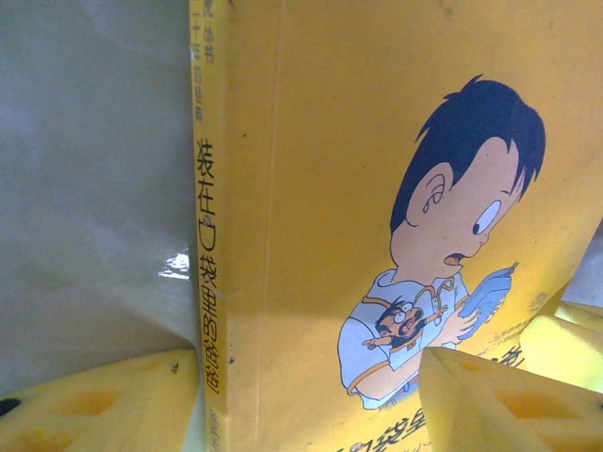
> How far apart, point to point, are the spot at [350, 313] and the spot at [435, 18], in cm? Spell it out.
Six centimetres
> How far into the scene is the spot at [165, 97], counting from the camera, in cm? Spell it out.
Six centimetres
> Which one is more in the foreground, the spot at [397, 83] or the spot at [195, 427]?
The spot at [397, 83]
